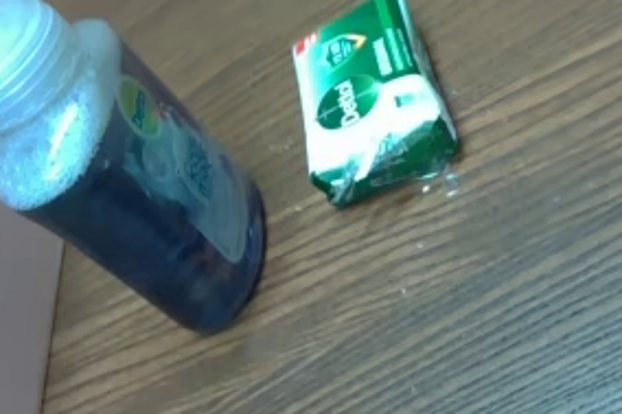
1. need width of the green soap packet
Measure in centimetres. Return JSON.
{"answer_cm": 5.4}
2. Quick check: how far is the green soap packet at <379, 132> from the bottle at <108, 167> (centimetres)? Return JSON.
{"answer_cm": 9.7}
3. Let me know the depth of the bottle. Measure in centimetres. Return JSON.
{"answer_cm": 22.1}
